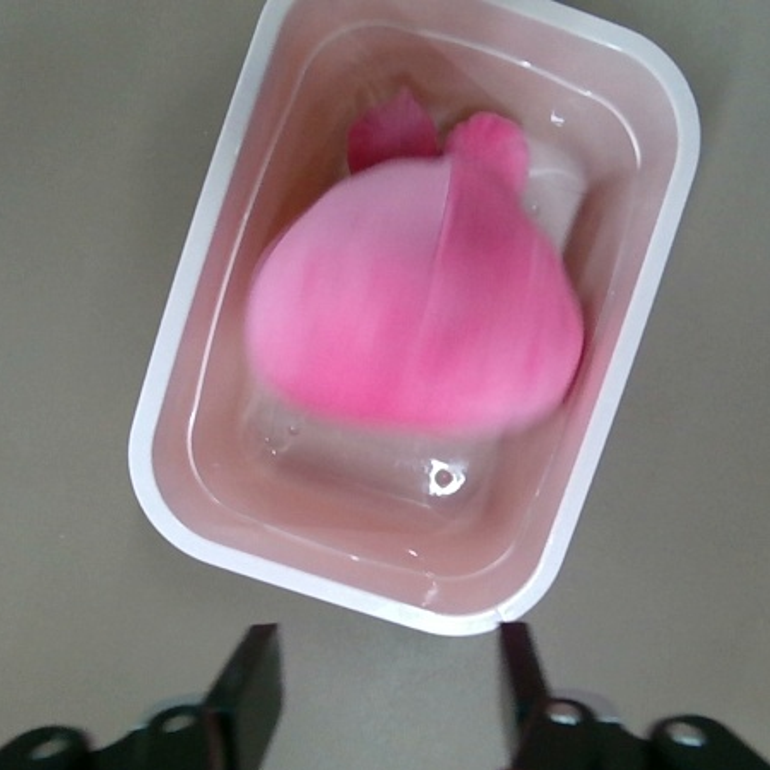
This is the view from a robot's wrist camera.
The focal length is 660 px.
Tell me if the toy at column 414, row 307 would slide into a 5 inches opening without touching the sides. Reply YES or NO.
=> NO
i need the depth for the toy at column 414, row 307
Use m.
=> 0.312
